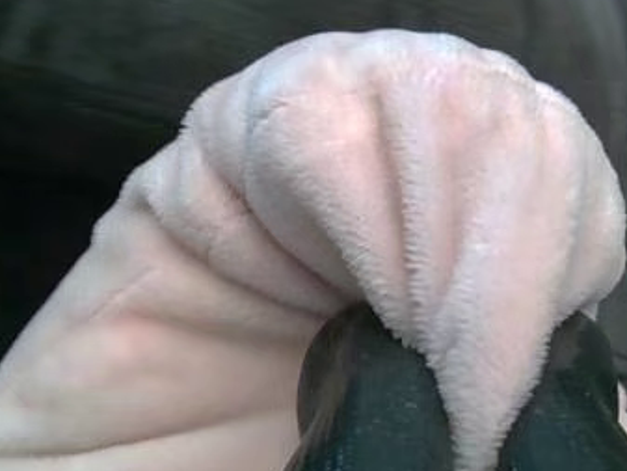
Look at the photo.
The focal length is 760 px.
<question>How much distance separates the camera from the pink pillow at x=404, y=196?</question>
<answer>Roughly 3.1 inches</answer>
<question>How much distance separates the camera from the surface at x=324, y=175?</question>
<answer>Roughly 3.2 inches</answer>
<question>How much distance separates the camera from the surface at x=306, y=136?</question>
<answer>Roughly 3.3 inches</answer>
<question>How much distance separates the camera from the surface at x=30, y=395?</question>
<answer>Roughly 4.7 inches</answer>
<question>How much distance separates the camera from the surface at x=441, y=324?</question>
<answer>Roughly 2.8 inches</answer>
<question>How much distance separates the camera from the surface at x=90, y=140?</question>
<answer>Roughly 6.7 inches</answer>
